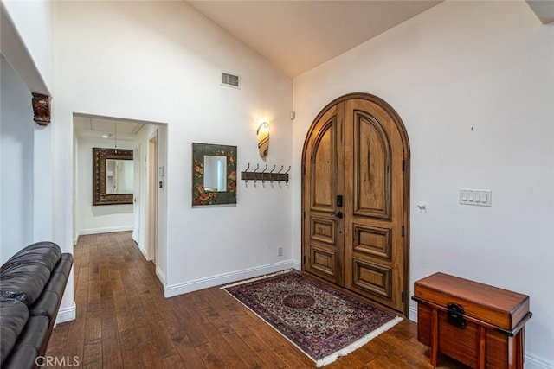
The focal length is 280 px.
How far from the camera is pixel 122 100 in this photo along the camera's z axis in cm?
287

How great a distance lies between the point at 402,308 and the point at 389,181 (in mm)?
1245

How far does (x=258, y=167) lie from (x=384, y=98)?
70.0 inches

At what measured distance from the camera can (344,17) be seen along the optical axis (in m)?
2.82

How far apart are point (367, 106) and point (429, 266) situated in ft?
5.64

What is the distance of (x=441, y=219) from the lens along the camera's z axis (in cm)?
244

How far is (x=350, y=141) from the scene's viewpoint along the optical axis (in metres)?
3.21

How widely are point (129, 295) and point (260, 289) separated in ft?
4.89

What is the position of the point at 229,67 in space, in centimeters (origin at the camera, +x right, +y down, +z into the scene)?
(-60, -148, 355)

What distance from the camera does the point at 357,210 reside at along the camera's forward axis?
313cm

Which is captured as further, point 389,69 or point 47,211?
point 389,69

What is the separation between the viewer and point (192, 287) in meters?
3.31

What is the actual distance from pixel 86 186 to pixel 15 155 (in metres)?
5.04

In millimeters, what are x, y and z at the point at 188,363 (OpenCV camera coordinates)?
(-646, 1304, 2031)

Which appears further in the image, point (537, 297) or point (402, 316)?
point (402, 316)

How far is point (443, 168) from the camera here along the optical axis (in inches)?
96.0

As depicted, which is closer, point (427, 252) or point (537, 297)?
point (537, 297)

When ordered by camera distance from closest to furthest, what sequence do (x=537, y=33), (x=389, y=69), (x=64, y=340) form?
(x=537, y=33), (x=64, y=340), (x=389, y=69)

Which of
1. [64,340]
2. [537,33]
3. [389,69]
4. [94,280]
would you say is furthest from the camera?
[94,280]

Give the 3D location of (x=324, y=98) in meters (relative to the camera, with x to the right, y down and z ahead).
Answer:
(0.61, -1.11, 3.62)

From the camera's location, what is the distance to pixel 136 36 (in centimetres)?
295

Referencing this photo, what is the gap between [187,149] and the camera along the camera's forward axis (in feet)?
10.7

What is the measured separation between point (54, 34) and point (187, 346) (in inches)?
117
